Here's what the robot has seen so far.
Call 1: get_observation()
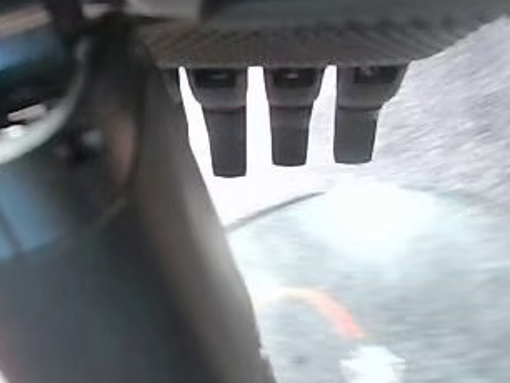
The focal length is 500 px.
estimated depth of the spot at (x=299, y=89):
12.9 cm
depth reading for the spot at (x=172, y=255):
5.6 cm
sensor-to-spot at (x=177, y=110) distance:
6.6 cm
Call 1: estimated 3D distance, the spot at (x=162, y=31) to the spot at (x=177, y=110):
1.0 cm
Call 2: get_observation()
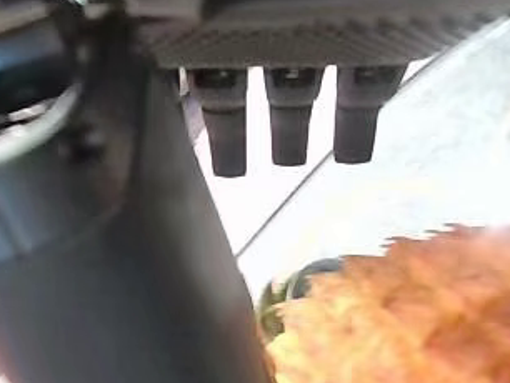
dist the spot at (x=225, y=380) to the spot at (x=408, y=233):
19.8 cm
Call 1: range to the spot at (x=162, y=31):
6.1 cm
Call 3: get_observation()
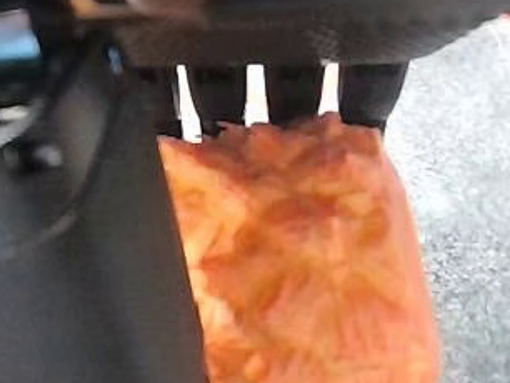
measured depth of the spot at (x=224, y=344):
9.6 cm
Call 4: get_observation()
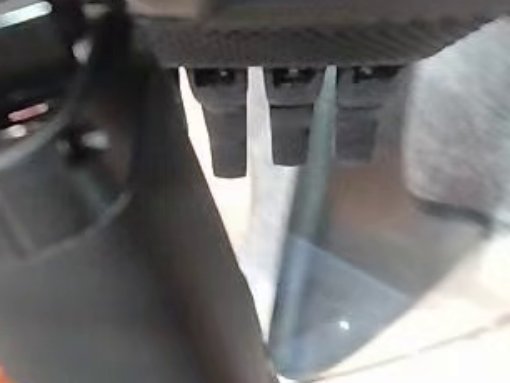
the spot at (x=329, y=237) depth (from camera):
32.9 cm
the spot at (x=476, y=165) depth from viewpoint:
26.2 cm
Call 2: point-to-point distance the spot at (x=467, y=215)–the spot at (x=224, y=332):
19.1 cm
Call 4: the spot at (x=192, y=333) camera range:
6.4 cm
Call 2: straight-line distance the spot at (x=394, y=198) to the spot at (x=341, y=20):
21.8 cm
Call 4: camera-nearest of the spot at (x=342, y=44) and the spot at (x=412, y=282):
The spot at (x=342, y=44)
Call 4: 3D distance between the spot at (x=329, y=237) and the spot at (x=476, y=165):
10.3 cm
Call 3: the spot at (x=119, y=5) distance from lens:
5.4 cm
